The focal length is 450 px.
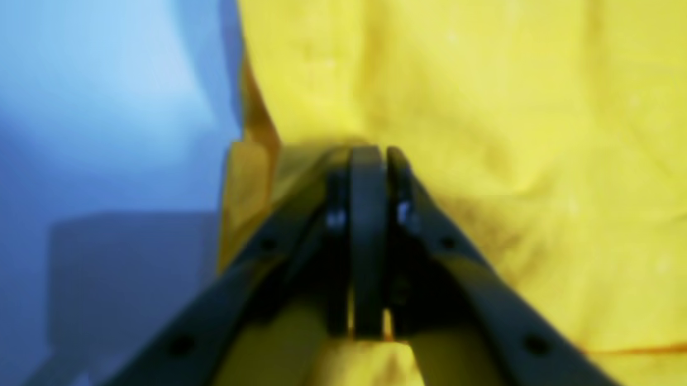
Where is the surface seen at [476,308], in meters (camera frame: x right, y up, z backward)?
(0.021, -0.018, -0.069)

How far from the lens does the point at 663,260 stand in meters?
0.143

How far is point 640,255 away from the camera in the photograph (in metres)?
0.142

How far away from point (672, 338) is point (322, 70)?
0.141 meters

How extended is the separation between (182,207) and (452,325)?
0.276 ft

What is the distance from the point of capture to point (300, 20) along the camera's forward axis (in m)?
0.126

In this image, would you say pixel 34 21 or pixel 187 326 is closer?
pixel 187 326

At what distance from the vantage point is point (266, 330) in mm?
77

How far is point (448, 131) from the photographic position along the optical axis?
0.134m

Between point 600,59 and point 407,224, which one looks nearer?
point 407,224

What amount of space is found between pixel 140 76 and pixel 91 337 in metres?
0.076

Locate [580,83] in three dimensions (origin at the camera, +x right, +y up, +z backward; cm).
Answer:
(7.6, 3.5, -13.9)

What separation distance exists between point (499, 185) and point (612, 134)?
4.3 centimetres

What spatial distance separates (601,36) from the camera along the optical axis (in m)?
0.137

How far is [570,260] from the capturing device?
137mm

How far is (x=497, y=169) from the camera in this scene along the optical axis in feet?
0.445

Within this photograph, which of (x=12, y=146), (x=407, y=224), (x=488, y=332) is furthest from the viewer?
(x=12, y=146)

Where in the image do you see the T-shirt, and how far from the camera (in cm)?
(609,126), 14.0 cm
